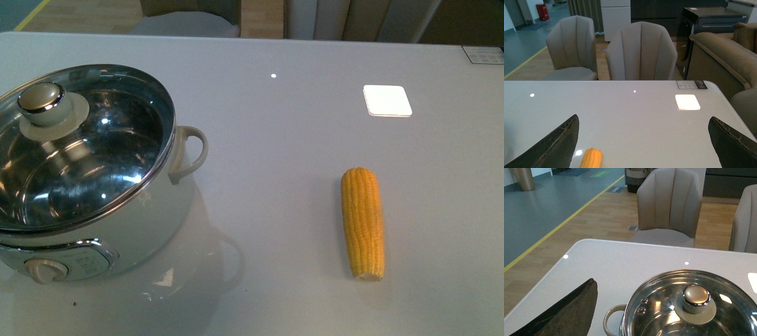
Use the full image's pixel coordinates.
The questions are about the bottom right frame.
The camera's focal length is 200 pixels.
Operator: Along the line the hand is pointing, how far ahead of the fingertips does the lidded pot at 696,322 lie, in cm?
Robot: 14.0 centimeters
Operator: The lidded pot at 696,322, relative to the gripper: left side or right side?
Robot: Right
